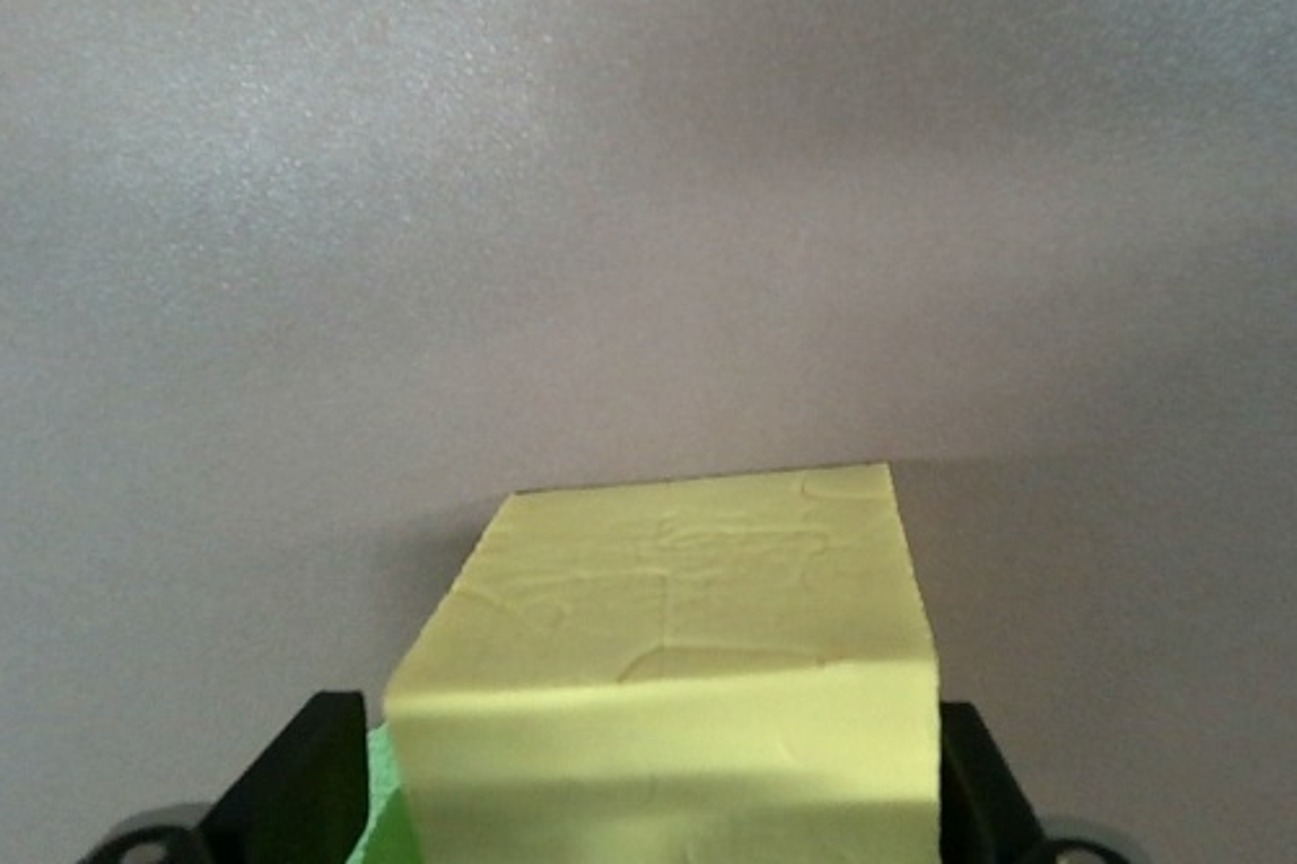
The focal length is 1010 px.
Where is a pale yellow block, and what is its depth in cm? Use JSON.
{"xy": [662, 704], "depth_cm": 11.3}
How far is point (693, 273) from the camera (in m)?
0.159
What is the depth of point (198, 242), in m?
0.162
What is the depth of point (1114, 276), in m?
0.156
